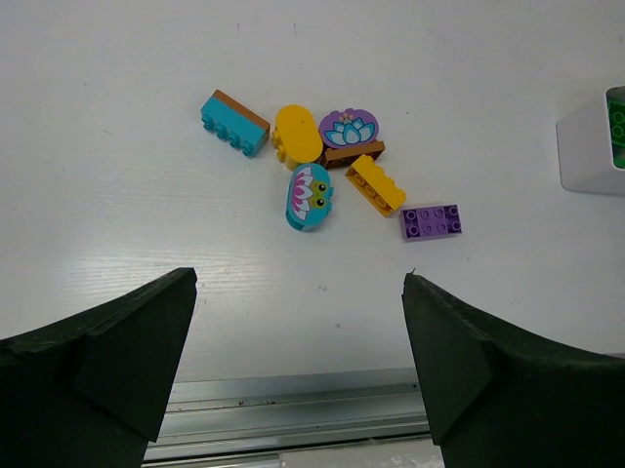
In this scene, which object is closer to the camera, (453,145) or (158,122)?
(158,122)

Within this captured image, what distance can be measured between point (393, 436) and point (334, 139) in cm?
30.1

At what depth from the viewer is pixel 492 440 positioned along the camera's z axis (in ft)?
0.251

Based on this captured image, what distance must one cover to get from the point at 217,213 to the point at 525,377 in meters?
0.349

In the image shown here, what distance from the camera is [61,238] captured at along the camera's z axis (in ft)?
1.174

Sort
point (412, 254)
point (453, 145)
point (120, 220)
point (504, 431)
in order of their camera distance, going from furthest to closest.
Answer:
point (453, 145) → point (412, 254) → point (120, 220) → point (504, 431)

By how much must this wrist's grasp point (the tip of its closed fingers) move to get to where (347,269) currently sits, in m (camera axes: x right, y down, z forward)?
(0.041, 0.016, 0.245)

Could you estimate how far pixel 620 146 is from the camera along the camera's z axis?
1.334ft

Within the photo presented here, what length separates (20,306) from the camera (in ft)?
1.126

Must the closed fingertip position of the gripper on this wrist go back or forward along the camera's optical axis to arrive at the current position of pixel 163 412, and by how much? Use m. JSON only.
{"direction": "back", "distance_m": 0.028}

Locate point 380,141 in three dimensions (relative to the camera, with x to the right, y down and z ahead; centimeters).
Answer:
(6.9, -9.8, 39.0)

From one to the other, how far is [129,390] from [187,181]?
0.312m

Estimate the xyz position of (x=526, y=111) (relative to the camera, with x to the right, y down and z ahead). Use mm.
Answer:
(260, -153, 461)

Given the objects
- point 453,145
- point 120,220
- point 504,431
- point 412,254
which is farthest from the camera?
point 453,145

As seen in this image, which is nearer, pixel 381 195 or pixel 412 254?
pixel 381 195

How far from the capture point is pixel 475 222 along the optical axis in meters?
0.425

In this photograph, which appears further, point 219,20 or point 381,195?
point 219,20

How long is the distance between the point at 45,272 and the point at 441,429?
37.6 cm

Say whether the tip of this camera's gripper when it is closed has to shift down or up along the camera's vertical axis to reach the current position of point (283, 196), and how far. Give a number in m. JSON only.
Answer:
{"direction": "up", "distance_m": 0.059}

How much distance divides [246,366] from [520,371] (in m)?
0.329

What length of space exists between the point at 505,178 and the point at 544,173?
53mm

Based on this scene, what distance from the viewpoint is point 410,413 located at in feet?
1.257

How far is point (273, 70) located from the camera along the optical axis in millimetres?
420

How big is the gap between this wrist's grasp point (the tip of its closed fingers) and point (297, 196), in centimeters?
22.5

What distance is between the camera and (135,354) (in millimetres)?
101

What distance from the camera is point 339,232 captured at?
400 millimetres

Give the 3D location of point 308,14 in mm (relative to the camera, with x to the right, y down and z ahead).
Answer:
(-5, -258, 439)
